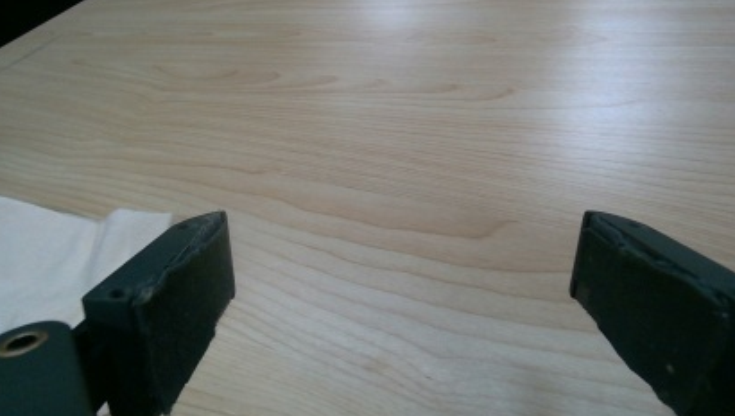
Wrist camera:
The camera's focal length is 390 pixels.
the spot at pixel [216, 201] camera distance	21.3 centimeters.
camera proximity the spot at pixel [438, 49] vs the spot at pixel [493, 140]	The spot at pixel [493, 140].
the spot at pixel [115, 22] ↔ the spot at pixel [644, 325] distance	55.5 centimeters.
